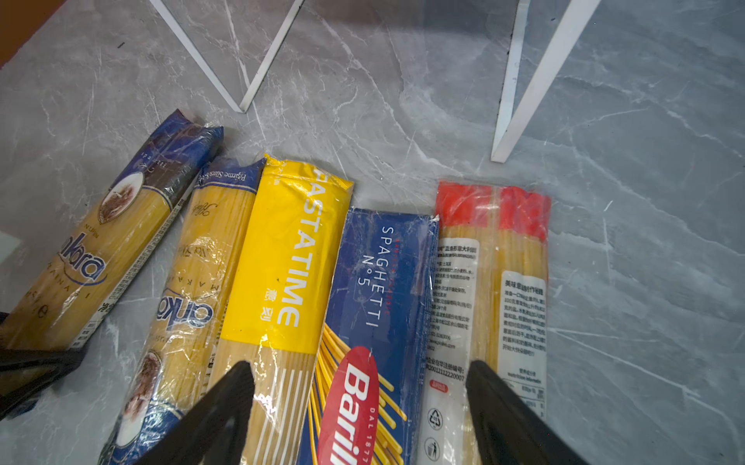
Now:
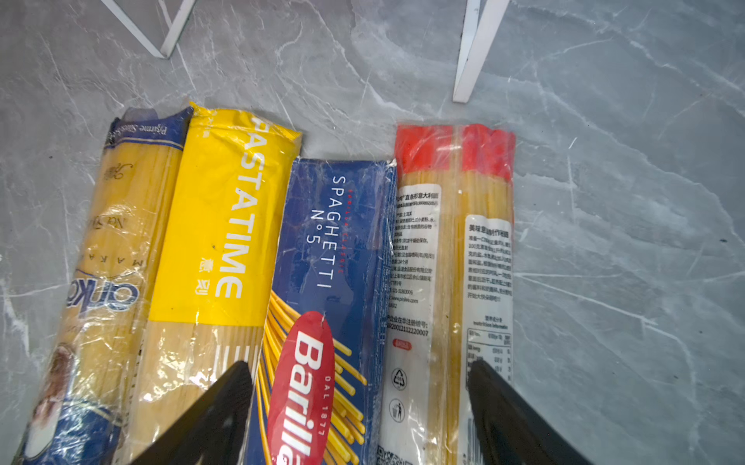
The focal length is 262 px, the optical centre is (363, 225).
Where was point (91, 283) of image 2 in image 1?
[178, 301]
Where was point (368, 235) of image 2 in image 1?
[412, 282]
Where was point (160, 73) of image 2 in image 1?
[238, 125]
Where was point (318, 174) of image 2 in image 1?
[369, 224]
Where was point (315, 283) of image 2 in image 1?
[364, 322]
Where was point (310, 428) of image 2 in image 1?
[355, 454]
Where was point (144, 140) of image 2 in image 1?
[227, 185]
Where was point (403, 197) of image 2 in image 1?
[443, 247]
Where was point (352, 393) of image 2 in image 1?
[393, 426]
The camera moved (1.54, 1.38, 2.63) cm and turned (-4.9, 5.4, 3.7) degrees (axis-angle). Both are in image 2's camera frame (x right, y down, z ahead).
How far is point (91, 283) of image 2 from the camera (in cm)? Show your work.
Match in image 1: (178, 301)
Lens distortion: small
Without the rotation = (178, 301) rotated by (4.9, -5.4, -3.7) degrees = (148, 295)
Shift in x = 148 − 91 = 57 px
Pixels from centre = 148 − 363 = -215 px
Depth = (focal length × move right − pixels from centre × move ahead) / shift = (262 × 1.54 − (-215) × 2.63) / 57 = (403.48 − (-565.45)) / 57 = 968.93 / 57 = 17.0 cm
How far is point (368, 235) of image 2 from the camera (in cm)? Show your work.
Match in image 1: (412, 282)
Lens distortion: small
Without the rotation = (412, 282) rotated by (4.9, -5.4, -3.7) degrees = (389, 256)
Shift in x = 389 − 368 = 21 px
Pixels from centre = 389 − 363 = 26 px
Depth = (focal length × move right − pixels from centre × move ahead) / shift = (262 × 1.54 − 26 × 2.63) / 21 = (403.48 − 68.38) / 21 = 335.1 / 21 = 16.0 cm
